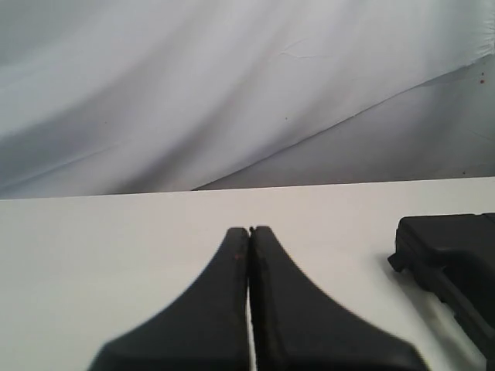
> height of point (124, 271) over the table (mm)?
Its height is 0 mm.
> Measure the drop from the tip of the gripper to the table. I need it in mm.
The tips are 224 mm up.
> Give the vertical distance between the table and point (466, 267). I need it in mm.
It's 44 mm up.
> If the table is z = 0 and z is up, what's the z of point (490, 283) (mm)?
Its height is 49 mm.
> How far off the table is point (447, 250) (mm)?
It's 54 mm up.
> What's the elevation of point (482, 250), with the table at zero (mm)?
It's 57 mm up.
